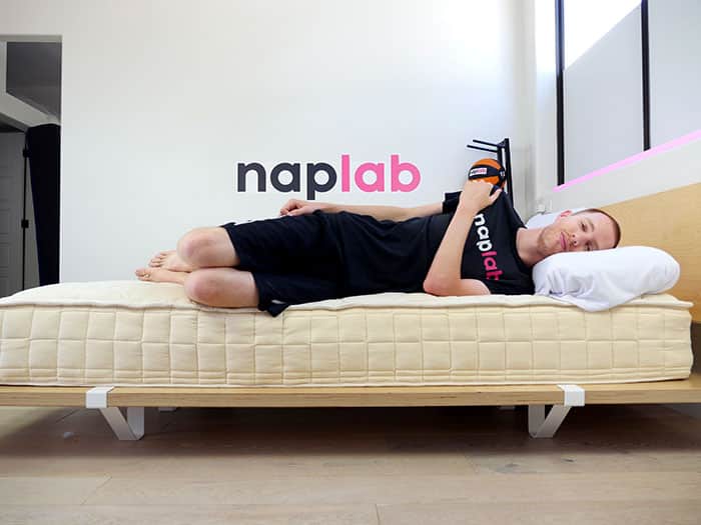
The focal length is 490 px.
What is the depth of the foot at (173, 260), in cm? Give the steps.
Edge pixels: (149, 261), (193, 269)
Real span ≈ 16.6 cm
Span in the image = √((193 − 149)² + (269 − 261)²) = 45 px
Distance from the camera = focal length × real span / span in the image = 490 × 16.6 / 45 = 180.8 cm
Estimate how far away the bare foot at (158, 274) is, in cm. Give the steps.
Edge pixels: (135, 272), (185, 278)
Real span ≈ 19.3 cm
Span in the image = √((185 − 135)² + (278 − 272)²) = 50 px
Distance from the camera = focal length × real span / span in the image = 490 × 19.3 / 50 = 189.1 cm
